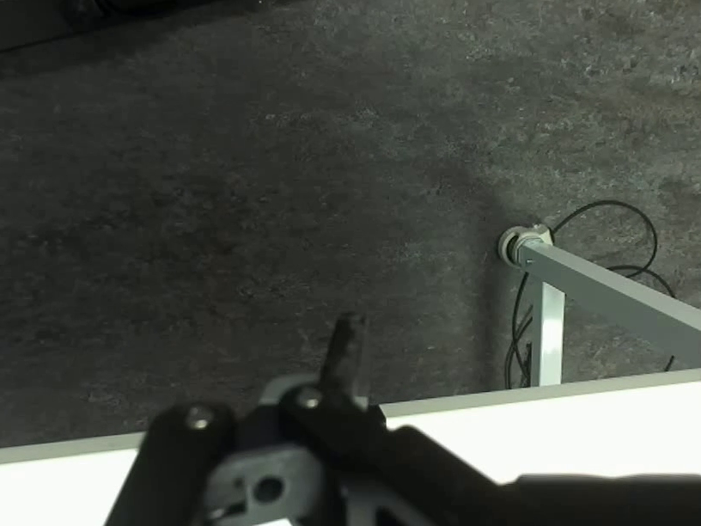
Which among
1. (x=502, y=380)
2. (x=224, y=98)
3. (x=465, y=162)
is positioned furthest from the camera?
(x=502, y=380)

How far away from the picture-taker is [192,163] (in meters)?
1.179

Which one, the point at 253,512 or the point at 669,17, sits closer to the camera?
the point at 253,512

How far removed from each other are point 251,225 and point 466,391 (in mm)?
580

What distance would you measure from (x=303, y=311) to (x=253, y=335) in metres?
0.108

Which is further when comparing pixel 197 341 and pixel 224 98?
pixel 197 341

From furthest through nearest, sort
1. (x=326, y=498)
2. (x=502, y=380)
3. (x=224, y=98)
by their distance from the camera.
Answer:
(x=502, y=380)
(x=224, y=98)
(x=326, y=498)

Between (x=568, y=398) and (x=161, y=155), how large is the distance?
0.900 metres

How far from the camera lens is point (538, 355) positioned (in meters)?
1.194

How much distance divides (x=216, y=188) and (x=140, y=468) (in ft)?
3.700

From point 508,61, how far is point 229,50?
52.6 centimetres

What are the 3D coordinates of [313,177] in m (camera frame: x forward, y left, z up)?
(1.211, 0.068, 0.163)

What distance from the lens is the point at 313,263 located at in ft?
4.105

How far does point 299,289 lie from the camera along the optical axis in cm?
126.0

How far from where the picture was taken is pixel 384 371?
4.351 ft

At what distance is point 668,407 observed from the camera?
0.512 meters

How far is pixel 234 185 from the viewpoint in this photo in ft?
3.928

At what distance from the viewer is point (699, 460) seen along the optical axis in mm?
531

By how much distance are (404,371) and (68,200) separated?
0.718 meters

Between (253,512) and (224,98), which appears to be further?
(224,98)

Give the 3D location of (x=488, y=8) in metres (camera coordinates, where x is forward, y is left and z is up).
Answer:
(1.173, -0.263, 0.486)

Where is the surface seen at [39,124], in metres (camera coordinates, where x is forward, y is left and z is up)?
(1.135, 0.528, 0.239)

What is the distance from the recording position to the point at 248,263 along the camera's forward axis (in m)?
1.235
